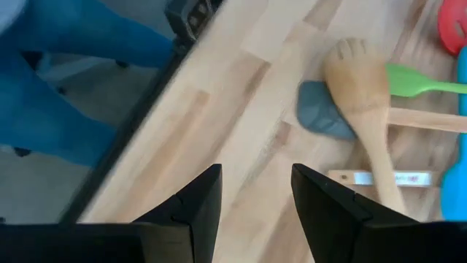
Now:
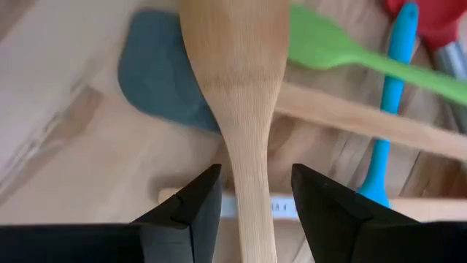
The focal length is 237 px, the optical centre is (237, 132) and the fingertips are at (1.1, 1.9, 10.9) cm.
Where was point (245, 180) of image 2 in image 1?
[376, 163]
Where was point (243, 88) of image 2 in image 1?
[367, 113]
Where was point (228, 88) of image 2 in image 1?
[359, 113]
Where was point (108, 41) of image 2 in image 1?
[289, 98]
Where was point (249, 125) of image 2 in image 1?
[374, 132]
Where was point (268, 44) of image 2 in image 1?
[377, 88]
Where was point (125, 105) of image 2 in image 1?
[301, 128]
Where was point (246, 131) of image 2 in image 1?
[373, 136]
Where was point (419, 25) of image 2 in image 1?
out of view
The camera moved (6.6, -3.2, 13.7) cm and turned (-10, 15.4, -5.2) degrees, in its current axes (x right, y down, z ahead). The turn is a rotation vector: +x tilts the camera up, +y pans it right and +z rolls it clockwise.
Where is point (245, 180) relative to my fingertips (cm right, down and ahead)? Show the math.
Match in image 1: (376, 163)
Lens distortion: small
With the camera's turn undone = (376, 163) rotated by (10, -15.4, 5.2) degrees = (298, 129)
Parallax in x = 298 - 245 = 53 px
Pixels from centre = 298 - 237 = 61 px
Depth = (focal length * move right - pixels from centre * move ahead) / parallax = (237 * 6.6 - 61 * 13.7) / 53 = (1564.2 - 835.7) / 53 = 728.5 / 53 = 13.7 cm
Right of the camera = (x - centre x) * depth / focal length = (245 - 237) * 13.7 / 237 = 0.5 cm
Down from the camera = (y - centre y) * depth / focal length = (180 - 132) * 13.7 / 237 = 2.8 cm
Offset = (right, down, depth) - fingertips = (0.5, 2.8, 13.7) - (1.1, 1.9, 10.9) = (-0.6, 0.9, 2.8) cm
Would closing now pinch that exact spot? no
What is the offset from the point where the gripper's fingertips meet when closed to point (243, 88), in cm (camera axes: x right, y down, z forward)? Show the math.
Match in image 1: (367, 113)
Lens distortion: small
With the camera's turn undone = (367, 113) rotated by (10, -15.4, 5.2) degrees = (298, 83)
Parallax in x = 298 - 243 = 55 px
Pixels from centre = 298 - 237 = 61 px
Depth = (focal length * move right - pixels from centre * move ahead) / parallax = (237 * 6.6 - 61 * 13.7) / 55 = (1564.2 - 835.7) / 55 = 728.5 / 55 = 13.2 cm
Right of the camera = (x - centre x) * depth / focal length = (243 - 237) * 13.2 / 237 = 0.3 cm
Down from the camera = (y - centre y) * depth / focal length = (88 - 132) * 13.2 / 237 = -2.5 cm
Offset = (right, down, depth) - fingertips = (0.3, -2.5, 13.2) - (1.1, 1.9, 10.9) = (-0.8, -4.4, 2.3) cm
Would closing now pinch that exact spot? no
